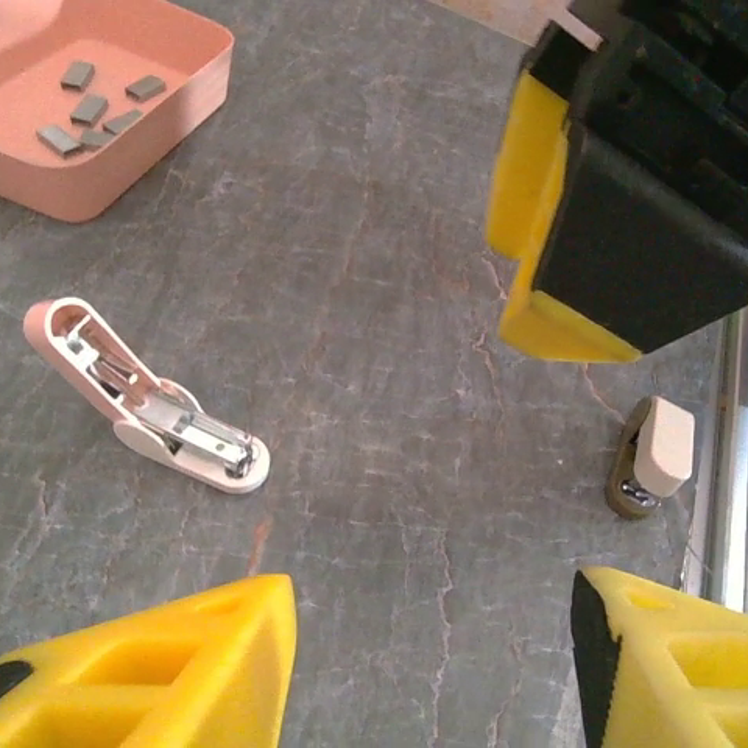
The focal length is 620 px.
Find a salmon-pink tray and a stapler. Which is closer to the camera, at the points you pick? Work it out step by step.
Salmon-pink tray: pixel (183, 109), depth ≈ 37.8 cm
Stapler: pixel (144, 402), depth ≈ 26.6 cm
Depths: 26.6 < 37.8
Answer: stapler
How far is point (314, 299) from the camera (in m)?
0.349
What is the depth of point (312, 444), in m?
0.297
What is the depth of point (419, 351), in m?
0.345
